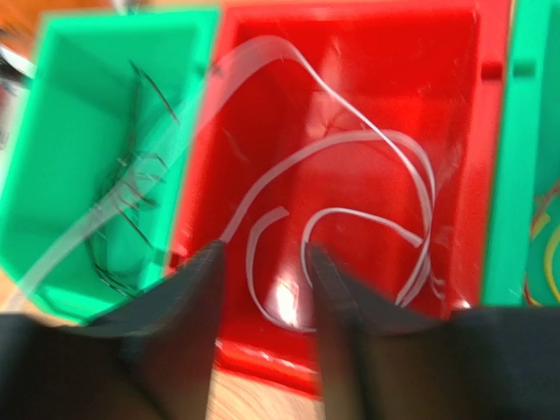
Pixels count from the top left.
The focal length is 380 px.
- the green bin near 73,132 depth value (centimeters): 22
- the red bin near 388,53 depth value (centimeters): 18
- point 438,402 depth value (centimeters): 3
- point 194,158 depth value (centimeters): 16
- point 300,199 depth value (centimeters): 22
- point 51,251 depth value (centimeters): 21
